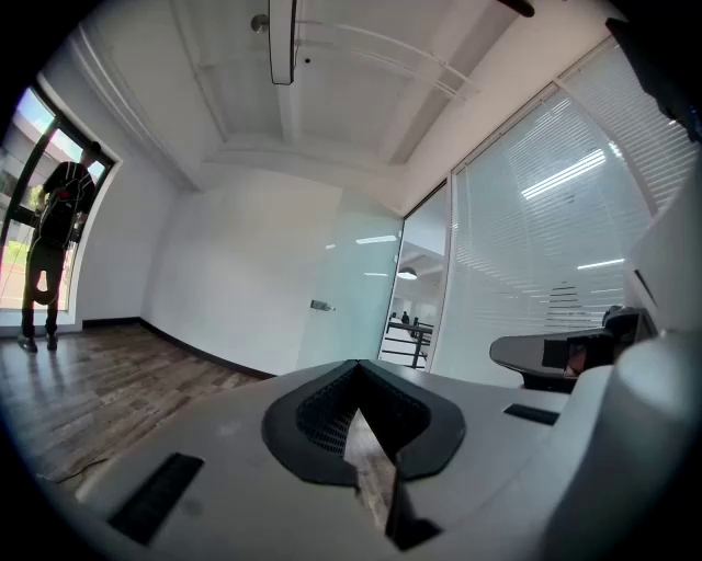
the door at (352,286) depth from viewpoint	1.8m
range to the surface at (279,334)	1.7m
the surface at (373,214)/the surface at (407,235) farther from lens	The surface at (407,235)
